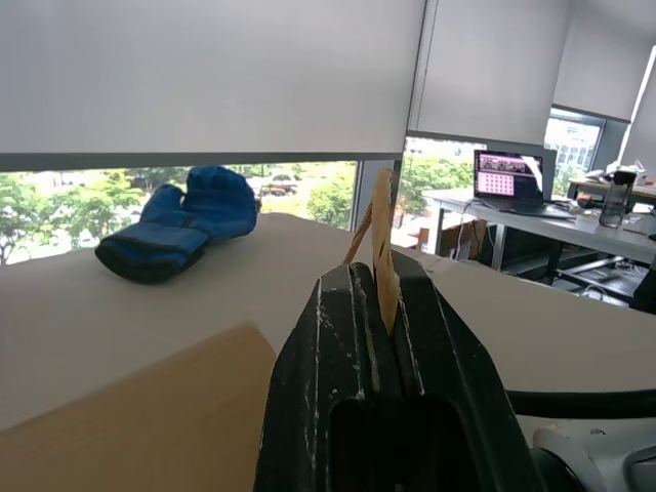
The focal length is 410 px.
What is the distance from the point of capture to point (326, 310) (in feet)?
0.223

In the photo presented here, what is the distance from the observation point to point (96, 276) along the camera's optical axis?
50.2cm

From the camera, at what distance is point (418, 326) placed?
0.064m

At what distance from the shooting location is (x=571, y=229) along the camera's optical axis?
1301mm

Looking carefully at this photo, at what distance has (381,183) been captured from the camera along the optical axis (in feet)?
0.296

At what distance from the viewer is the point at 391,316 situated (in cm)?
6.8

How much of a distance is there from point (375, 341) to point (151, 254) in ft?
1.596

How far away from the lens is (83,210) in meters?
0.904

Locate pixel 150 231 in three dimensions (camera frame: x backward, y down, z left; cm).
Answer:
(-53.0, -1.9, 23.2)

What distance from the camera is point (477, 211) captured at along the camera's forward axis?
158.4 cm

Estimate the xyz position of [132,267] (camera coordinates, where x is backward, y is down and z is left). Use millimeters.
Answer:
(-495, 26, 238)

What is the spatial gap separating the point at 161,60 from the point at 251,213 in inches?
14.50

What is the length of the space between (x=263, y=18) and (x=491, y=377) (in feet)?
3.449

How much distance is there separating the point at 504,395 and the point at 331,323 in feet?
0.091

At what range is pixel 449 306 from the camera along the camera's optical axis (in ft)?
0.224

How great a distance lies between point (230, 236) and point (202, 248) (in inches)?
3.38

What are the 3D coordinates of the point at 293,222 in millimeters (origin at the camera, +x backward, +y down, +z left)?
(-829, -47, 70)
